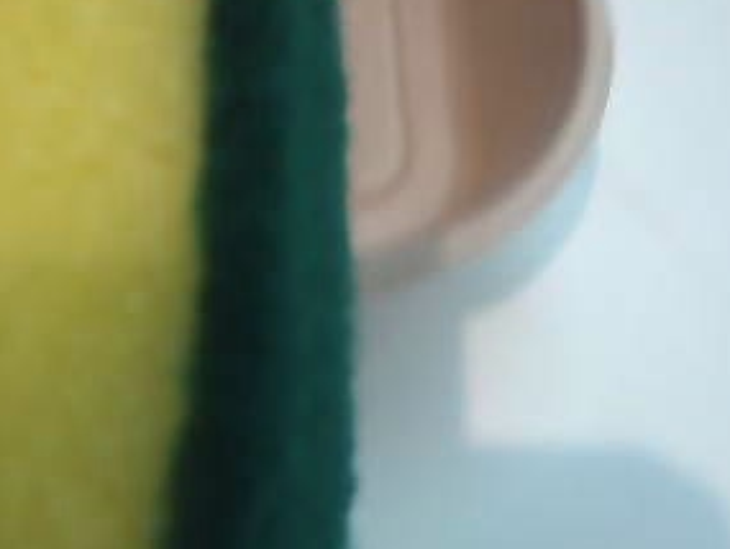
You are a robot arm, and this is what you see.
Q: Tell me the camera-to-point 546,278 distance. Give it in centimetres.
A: 22.1 cm
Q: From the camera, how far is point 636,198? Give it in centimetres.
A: 22.5 cm
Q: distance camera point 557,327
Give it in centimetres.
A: 21.9 cm
